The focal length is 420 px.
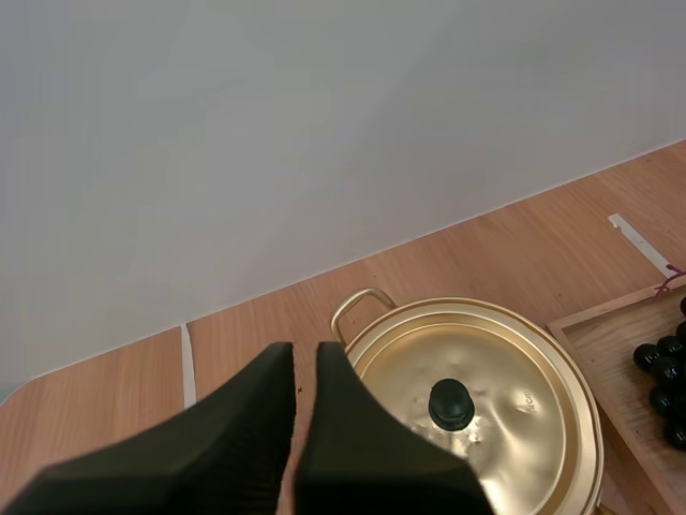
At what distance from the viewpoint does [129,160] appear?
0.956 ft

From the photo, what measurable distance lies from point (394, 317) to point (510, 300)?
0.429 feet

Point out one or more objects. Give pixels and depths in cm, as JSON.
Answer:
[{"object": "black knob", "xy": [450, 402], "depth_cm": 24.0}]

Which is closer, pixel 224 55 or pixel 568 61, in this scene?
pixel 224 55

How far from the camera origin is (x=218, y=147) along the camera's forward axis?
0.997ft

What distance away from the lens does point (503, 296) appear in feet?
1.258

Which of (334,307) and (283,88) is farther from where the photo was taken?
(334,307)

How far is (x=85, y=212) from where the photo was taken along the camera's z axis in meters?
0.314

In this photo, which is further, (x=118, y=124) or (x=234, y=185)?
(x=234, y=185)

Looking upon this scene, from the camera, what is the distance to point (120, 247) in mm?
348

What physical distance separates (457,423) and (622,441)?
12.2 centimetres

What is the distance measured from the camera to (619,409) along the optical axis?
29.8cm

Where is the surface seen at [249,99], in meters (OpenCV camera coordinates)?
(-0.067, -0.103, 0.283)

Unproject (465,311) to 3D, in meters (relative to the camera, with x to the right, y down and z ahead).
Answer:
(0.085, 0.044, 0.303)

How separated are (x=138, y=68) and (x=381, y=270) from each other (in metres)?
0.276

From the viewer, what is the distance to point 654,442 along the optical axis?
0.281 metres

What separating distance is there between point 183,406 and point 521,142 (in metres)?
0.400

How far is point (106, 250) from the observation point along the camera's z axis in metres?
0.347
